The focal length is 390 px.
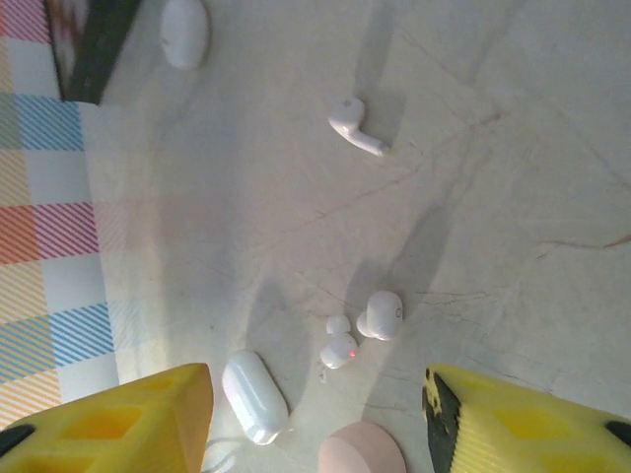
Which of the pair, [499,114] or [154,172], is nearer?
[499,114]

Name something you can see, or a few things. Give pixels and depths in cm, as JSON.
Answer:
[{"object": "stemmed earbud", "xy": [355, 126], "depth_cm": 17.0}]

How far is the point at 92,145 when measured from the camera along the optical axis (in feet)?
1.839

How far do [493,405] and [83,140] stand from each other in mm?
675

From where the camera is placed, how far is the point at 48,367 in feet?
1.985

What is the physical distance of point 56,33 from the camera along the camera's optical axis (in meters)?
0.452

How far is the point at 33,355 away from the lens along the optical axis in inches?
23.34

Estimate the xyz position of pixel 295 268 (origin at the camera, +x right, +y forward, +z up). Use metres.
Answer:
(-0.009, 0.227, -0.018)

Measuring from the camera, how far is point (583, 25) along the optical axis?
0.110 meters

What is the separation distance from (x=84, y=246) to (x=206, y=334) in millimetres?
433

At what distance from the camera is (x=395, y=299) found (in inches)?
6.55

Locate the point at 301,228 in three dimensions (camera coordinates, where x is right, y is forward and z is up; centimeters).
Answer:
(-0.5, 21.8, 0.6)

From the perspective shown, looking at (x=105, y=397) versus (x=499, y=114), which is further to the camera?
(x=499, y=114)

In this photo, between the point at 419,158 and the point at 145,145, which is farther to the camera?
the point at 145,145

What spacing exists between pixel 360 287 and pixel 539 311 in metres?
0.080

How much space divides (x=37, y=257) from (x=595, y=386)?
0.711 meters

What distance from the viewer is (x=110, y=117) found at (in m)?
0.470

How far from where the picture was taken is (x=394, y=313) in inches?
6.47
